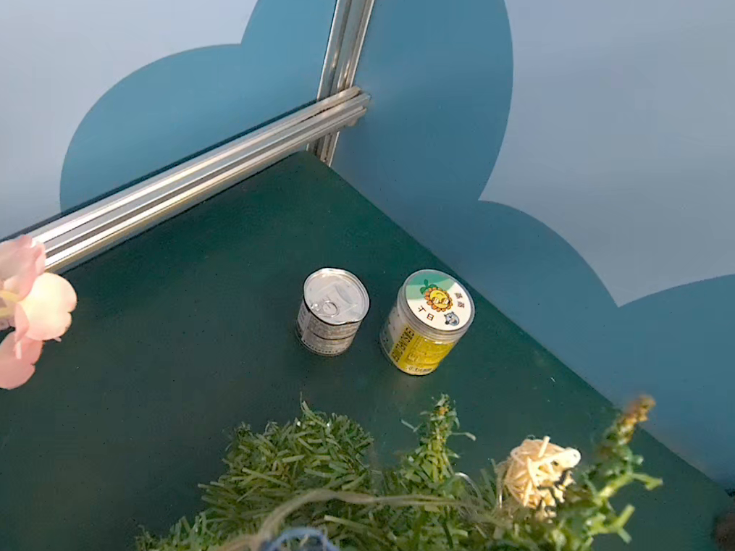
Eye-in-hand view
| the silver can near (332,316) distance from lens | 0.526 m |
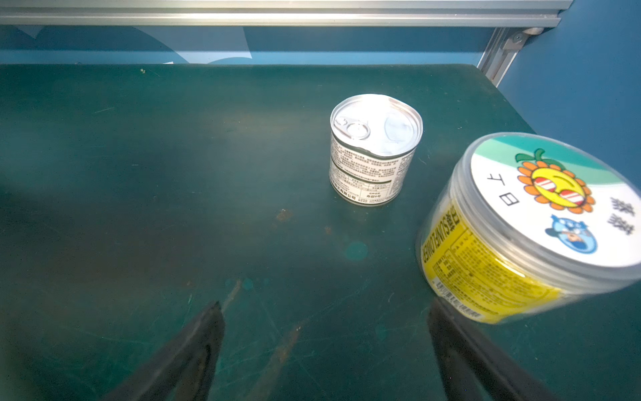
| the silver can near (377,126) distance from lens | 0.193 m |
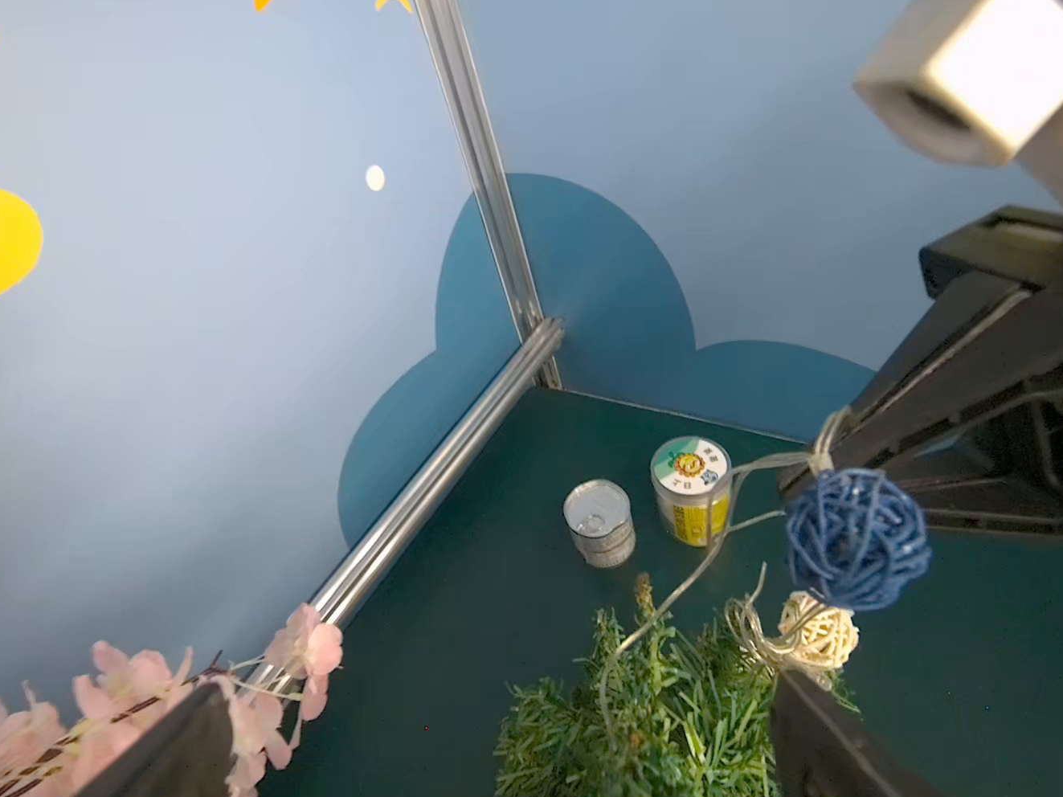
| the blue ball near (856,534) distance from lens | 0.135 m |
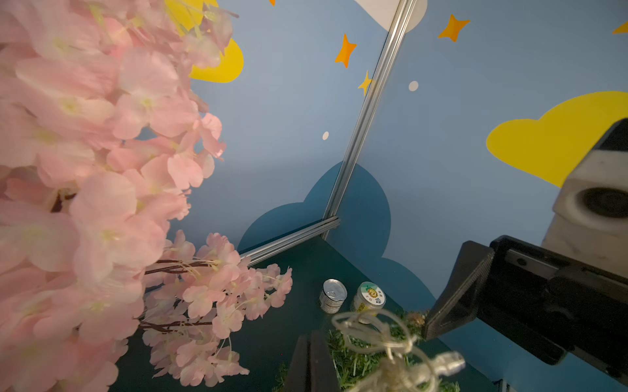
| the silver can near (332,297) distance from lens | 0.624 m |
